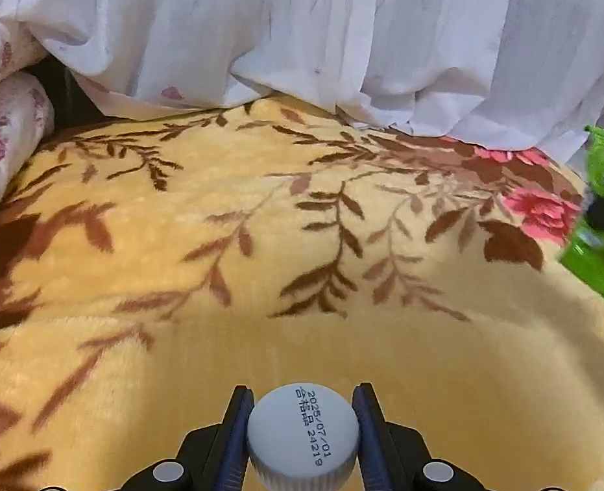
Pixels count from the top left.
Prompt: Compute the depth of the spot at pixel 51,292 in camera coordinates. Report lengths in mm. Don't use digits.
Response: Two hundred ninety-three millimetres.

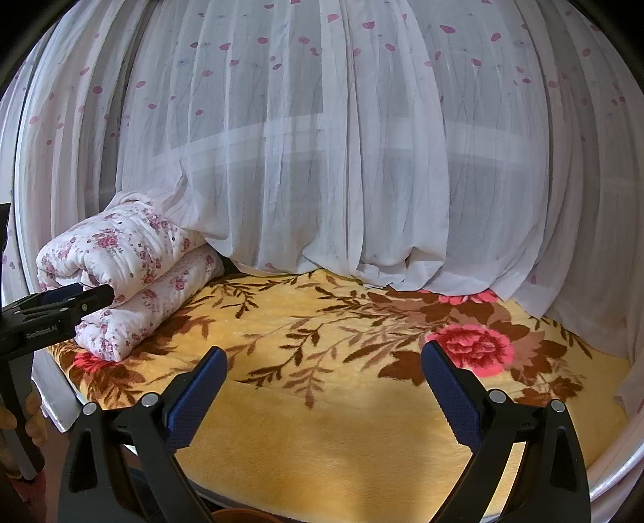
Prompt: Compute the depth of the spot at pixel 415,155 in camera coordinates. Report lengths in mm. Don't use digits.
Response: Five hundred sixty-three millimetres.

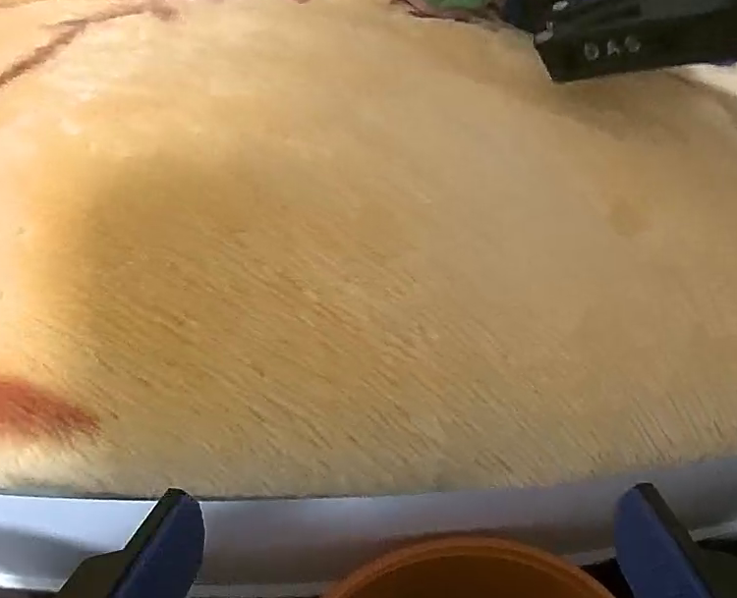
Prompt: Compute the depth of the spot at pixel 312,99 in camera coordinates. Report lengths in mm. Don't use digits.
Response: One hundred seventy-eight millimetres.

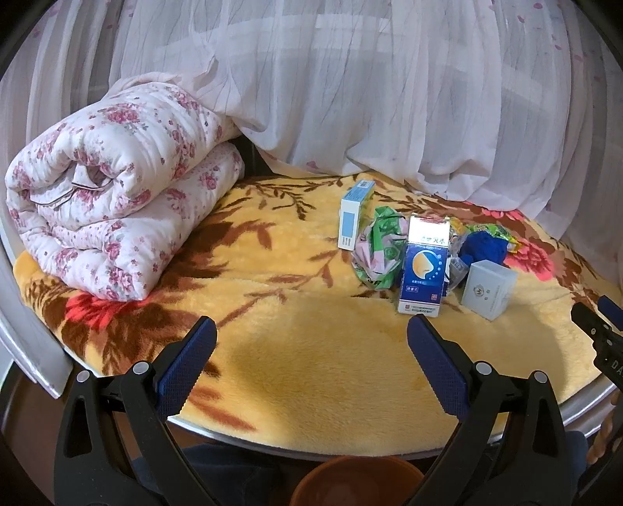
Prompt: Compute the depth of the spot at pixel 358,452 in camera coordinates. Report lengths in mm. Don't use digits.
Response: One hundred sixty-one millimetres.

